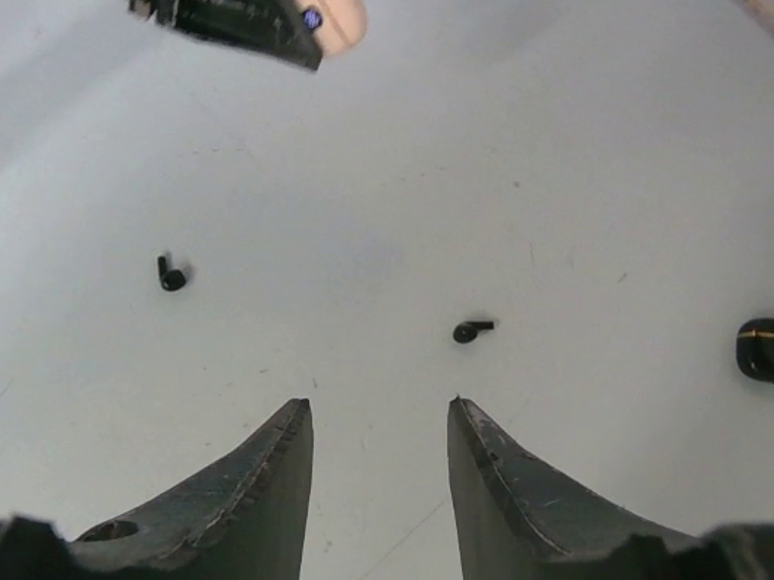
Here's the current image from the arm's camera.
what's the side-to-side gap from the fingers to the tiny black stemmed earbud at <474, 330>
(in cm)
right: 6.4

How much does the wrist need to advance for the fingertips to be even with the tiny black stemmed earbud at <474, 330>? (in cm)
20.2

